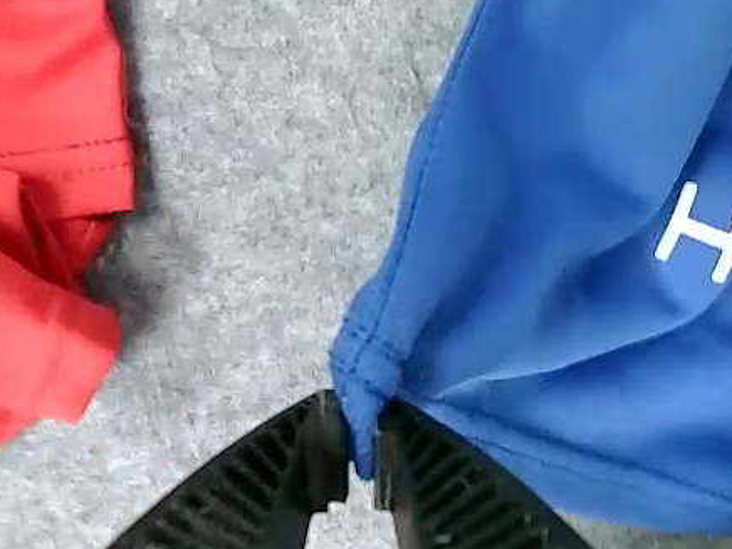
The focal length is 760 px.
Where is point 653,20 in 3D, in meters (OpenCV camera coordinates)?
(0.059, -0.052, 0.157)

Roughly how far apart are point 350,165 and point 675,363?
0.315 feet

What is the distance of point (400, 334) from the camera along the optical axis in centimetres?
13.9

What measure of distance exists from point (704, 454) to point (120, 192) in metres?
0.16

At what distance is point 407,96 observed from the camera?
0.19 metres

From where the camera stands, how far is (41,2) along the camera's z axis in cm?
18.3

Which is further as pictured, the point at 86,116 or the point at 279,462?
the point at 86,116

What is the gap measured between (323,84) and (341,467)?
0.352 feet

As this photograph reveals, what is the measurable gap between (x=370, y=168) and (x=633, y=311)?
7.5 cm

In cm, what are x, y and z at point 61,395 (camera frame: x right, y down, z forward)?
(-7.4, 3.0, 18.8)

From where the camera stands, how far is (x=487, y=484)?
10.4 cm

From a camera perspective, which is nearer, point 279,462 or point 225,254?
point 279,462

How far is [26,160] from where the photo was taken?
19.1cm

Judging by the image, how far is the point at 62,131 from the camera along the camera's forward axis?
7.56 inches

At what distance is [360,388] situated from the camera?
0.437ft

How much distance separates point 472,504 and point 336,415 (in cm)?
3.3

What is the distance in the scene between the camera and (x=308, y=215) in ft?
0.68

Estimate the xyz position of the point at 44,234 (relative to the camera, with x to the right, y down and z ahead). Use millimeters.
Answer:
(-82, -10, 196)

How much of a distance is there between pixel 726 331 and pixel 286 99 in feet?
0.41

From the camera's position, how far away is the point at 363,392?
0.436ft
